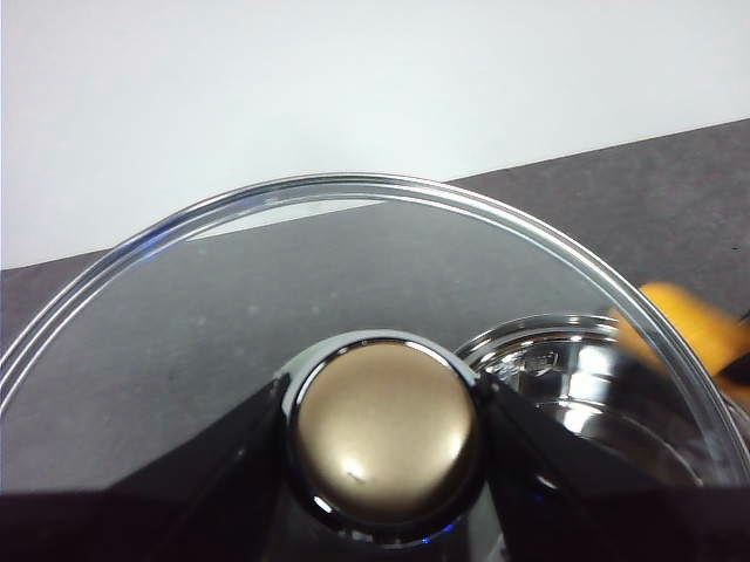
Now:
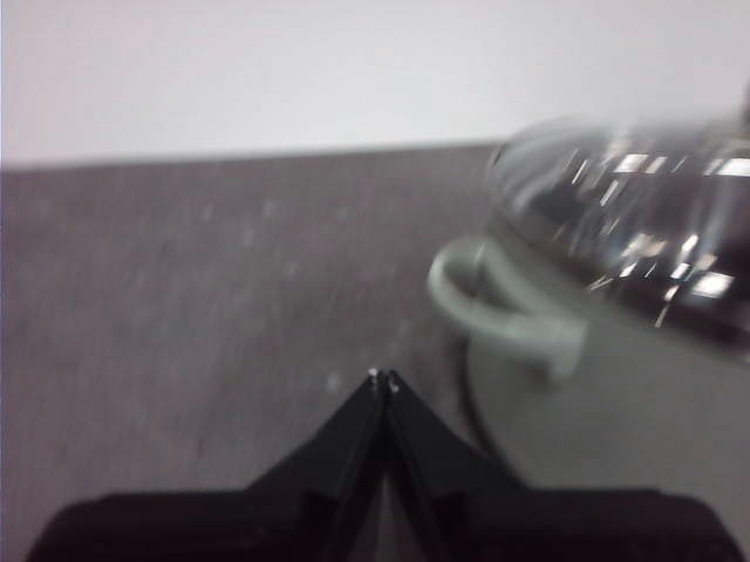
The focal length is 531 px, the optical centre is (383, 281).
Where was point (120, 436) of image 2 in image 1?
out of view
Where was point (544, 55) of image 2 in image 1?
[487, 114]
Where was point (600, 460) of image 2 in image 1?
out of view
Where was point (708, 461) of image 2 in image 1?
out of view
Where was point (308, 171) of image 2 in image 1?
[286, 258]
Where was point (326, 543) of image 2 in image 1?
on the gripper
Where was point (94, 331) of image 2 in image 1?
hidden
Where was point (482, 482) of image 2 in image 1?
on the gripper
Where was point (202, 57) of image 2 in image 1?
[176, 165]
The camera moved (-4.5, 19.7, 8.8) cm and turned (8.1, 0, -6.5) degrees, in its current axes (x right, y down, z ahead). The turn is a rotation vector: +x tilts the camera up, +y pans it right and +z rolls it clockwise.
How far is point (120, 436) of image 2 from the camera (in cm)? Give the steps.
Match in image 1: out of view, so can't triangulate
Depth ≈ 30.7 cm
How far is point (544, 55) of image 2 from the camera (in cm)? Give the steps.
Match in image 1: (487, 114)
Lens distortion: small
Without the rotation = (487, 114) rotated by (-8.1, 0, 6.5) degrees = (497, 206)
Disparity in y = 206 − 55 = 151 px
Pixels from centre = 206 − 281 = -75 px
Depth = (focal length × move down − pixels from centre × move ahead) / disparity = (531 × 19.7 − (-75) × 8.8) / 151 = (10460.7 − (-660)) / 151 = 11120.7 / 151 = 73.6 cm
